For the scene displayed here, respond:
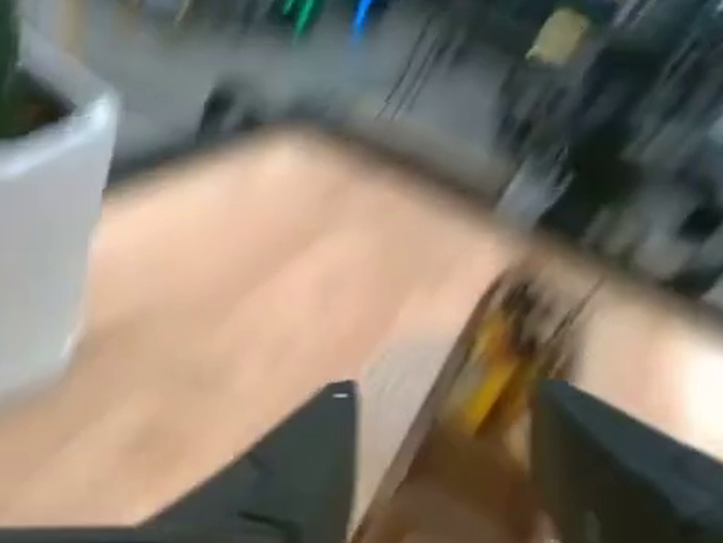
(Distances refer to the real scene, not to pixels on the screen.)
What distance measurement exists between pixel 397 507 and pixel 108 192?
35.2cm

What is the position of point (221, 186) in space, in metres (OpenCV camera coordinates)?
(-0.127, -0.076, 0.543)

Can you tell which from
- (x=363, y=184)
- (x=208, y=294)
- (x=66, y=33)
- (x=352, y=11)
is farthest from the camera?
(x=352, y=11)

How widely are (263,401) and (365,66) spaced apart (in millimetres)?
3682

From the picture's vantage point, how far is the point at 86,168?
26.1 cm

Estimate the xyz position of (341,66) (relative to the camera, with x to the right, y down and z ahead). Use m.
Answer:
(-0.126, -1.318, 3.847)

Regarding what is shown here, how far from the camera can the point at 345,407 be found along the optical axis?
91mm

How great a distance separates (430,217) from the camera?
64.2cm

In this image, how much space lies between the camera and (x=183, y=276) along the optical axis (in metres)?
0.418

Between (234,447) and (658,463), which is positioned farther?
(234,447)

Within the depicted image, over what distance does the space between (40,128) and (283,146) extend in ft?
1.335

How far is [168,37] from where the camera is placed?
3.394 m

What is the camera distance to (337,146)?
72.3 centimetres

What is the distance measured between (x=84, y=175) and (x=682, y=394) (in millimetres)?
491

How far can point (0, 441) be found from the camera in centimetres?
27.4

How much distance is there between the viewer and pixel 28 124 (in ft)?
0.893

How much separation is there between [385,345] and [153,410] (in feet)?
0.555

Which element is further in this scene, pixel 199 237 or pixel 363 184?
pixel 363 184

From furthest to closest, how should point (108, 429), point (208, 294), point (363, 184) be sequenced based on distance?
point (363, 184), point (208, 294), point (108, 429)

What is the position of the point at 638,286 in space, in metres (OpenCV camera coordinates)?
(0.315, 0.018, 0.656)

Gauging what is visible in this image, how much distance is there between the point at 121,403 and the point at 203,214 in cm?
21.5

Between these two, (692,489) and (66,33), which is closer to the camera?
(692,489)

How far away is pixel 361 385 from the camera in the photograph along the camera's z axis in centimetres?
38.3
